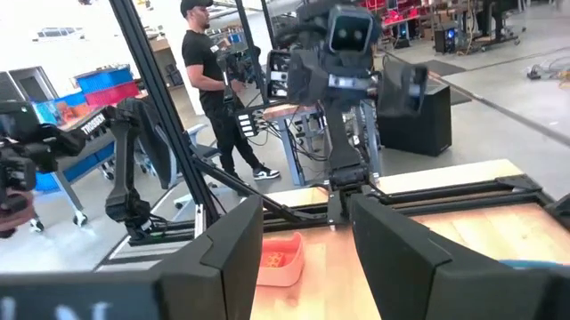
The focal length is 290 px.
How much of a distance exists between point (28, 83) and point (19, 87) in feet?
0.450

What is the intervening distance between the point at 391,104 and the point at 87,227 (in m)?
3.293

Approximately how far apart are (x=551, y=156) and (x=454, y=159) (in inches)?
24.11

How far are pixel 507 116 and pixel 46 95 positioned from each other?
6.160m

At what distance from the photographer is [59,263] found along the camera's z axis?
2309 millimetres

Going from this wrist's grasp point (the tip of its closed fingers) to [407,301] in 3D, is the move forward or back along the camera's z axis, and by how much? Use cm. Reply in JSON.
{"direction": "back", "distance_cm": 3.9}

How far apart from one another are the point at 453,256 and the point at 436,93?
8.256ft

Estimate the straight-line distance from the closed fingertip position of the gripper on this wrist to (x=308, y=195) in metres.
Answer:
0.712

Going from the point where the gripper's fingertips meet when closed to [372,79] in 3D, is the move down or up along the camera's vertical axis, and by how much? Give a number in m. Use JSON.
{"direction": "up", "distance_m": 0.116}

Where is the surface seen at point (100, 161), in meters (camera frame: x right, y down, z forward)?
(-2.141, 0.048, 3.304)

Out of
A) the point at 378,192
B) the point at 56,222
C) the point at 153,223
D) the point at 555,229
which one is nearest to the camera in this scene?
the point at 555,229

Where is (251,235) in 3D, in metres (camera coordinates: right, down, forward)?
(-0.009, 0.022, 0.080)

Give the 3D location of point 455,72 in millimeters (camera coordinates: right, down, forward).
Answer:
(2809, -1391, 4638)

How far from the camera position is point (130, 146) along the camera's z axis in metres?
0.786

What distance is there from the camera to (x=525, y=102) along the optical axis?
2.976 meters

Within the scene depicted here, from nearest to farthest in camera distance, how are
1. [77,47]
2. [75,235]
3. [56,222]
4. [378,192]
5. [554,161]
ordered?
[378,192] → [554,161] → [75,235] → [56,222] → [77,47]

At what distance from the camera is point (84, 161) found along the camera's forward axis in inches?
121.99

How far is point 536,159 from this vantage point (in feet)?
6.757

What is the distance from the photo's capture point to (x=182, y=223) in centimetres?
82.9

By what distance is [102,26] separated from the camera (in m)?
4.641

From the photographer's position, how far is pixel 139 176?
12.343 ft

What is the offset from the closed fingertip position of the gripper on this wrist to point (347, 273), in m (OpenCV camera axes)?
(0.111, 0.203, 0.435)

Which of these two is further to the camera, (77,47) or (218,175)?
(77,47)

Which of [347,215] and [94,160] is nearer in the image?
[347,215]

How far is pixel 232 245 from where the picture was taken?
65mm

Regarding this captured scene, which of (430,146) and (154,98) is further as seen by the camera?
(430,146)

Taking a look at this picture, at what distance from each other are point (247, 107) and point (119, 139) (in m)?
1.350
